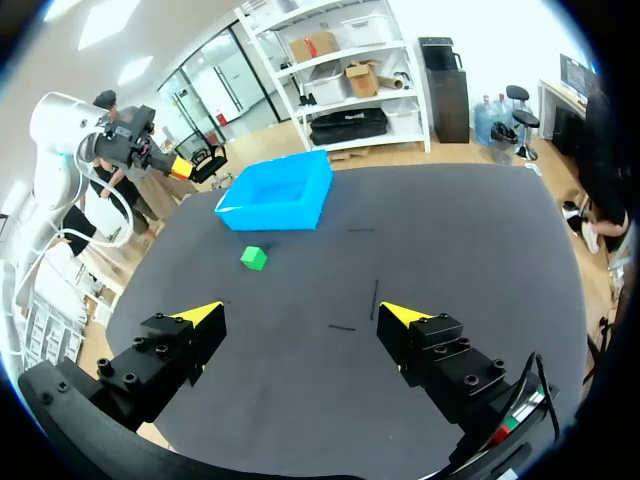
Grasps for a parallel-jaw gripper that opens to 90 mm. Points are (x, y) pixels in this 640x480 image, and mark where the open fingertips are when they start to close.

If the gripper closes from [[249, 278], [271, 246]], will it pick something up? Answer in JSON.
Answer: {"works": true}

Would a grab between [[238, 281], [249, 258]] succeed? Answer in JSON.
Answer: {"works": false, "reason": "finger_hits_object"}

